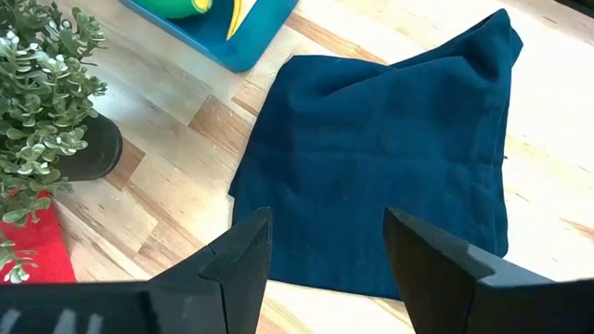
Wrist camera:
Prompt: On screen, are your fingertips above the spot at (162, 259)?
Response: yes

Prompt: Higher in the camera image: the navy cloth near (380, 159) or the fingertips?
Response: the navy cloth near (380, 159)

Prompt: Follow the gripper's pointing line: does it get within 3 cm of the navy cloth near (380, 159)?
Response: no

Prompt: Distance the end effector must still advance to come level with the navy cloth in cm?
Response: approximately 14.6 cm

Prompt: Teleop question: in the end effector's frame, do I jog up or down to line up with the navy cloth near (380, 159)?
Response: down

